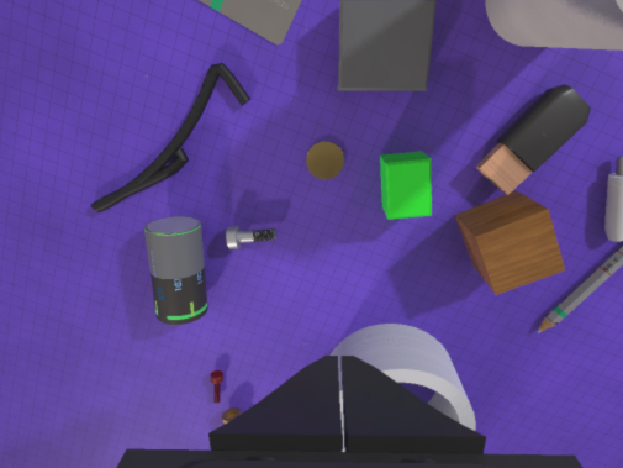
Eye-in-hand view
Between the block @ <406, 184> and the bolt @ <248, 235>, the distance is 10.1 centimeters.
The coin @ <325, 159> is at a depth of 24.0 centimeters.
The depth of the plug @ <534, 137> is 21.8 centimeters.
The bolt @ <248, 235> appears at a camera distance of 25.0 centimeters.
